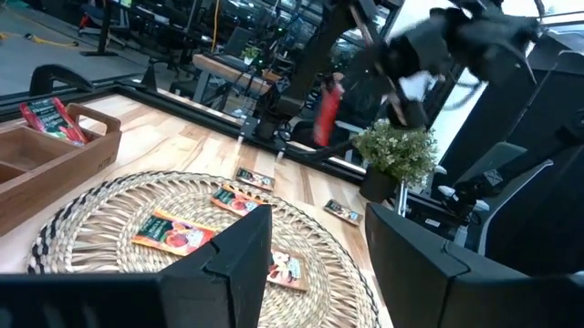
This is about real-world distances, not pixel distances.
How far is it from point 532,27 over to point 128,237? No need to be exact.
20 in
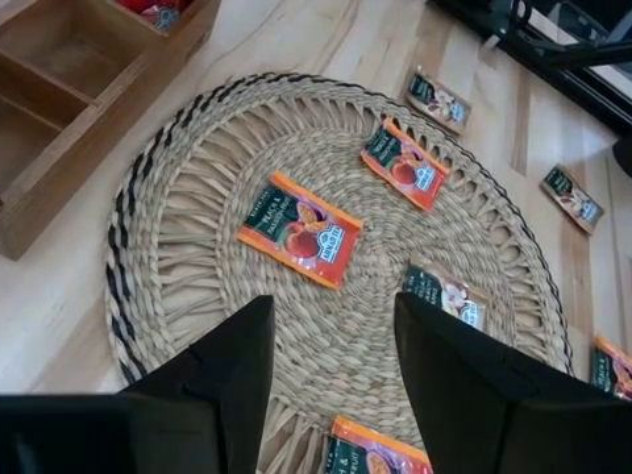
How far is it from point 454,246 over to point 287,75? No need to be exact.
8 in
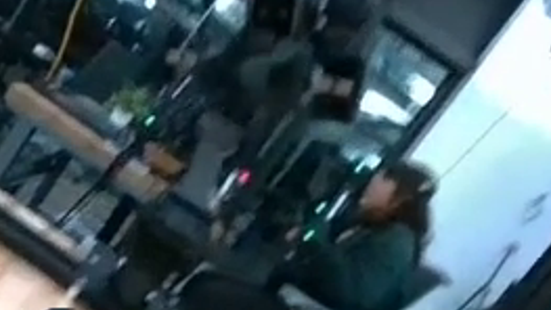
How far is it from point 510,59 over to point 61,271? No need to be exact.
138 in
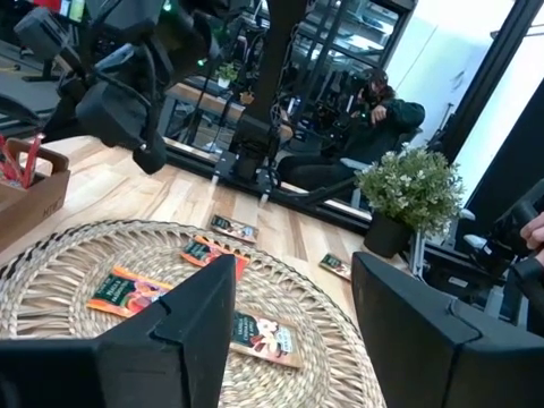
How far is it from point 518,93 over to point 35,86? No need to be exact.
156 in
